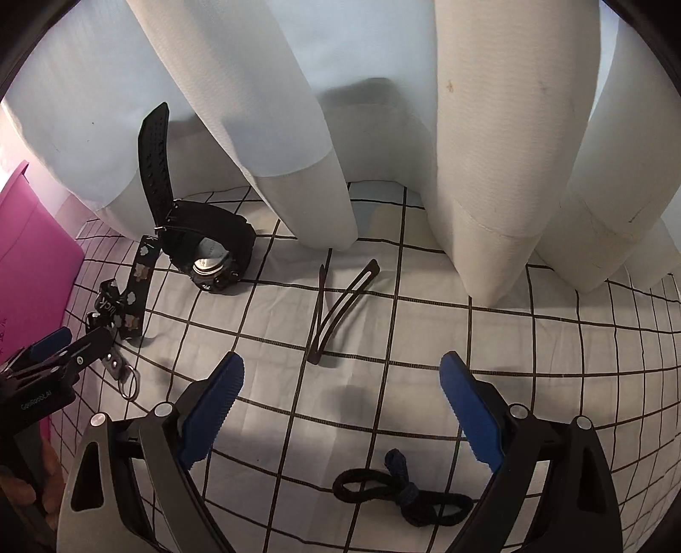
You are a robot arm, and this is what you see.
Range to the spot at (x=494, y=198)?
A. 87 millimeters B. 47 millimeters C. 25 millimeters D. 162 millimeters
A.
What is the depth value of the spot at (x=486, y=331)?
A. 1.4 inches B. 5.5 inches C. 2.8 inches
B.
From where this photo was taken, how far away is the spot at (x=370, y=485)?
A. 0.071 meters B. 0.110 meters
B.
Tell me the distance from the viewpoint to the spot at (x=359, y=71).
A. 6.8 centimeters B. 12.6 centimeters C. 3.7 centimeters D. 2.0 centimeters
B.
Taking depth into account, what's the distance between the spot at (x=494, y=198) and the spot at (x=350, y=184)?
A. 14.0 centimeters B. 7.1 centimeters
A.
